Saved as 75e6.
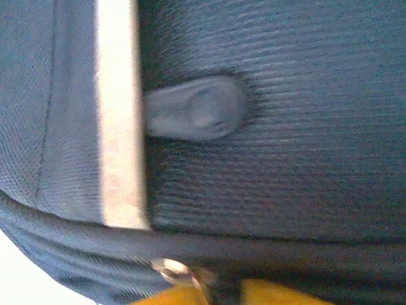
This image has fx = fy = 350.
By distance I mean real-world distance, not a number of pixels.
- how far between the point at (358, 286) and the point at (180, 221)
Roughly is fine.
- about 5 cm
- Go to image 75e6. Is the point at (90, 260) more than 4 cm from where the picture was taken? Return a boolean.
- true
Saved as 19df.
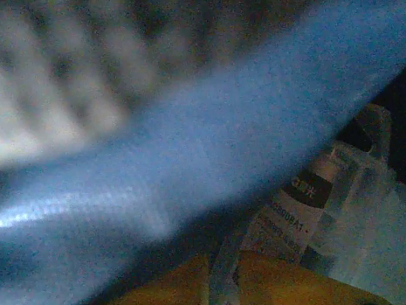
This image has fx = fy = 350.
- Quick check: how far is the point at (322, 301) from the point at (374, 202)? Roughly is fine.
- about 4 cm
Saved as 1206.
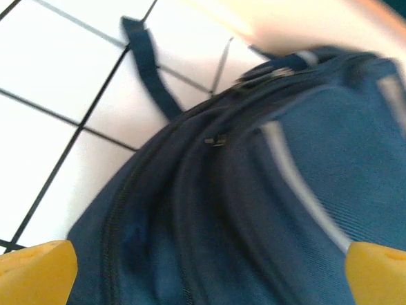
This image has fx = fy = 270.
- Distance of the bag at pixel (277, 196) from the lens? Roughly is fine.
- about 15 cm
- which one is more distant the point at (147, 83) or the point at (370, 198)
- the point at (147, 83)
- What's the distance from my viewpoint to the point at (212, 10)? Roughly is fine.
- about 35 cm
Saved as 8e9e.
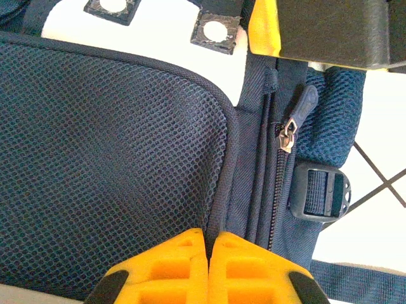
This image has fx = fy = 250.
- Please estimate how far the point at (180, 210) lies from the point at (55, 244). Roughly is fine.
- about 5 cm
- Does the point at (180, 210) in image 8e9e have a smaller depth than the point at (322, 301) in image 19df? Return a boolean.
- false
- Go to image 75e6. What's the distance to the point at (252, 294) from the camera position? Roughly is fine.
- about 8 cm
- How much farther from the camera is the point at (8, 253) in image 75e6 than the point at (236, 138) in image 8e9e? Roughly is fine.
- 14 cm
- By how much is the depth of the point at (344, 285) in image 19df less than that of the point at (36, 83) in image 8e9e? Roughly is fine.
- 5 cm
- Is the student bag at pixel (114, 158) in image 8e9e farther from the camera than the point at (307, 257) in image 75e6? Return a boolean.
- true
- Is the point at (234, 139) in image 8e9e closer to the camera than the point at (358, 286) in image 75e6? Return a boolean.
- false
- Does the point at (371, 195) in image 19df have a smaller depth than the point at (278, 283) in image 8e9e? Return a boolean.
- false
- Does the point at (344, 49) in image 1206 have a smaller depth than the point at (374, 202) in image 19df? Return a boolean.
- false
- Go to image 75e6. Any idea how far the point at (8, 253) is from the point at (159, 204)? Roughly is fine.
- about 21 cm
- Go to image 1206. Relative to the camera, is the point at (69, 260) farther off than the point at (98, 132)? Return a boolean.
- false
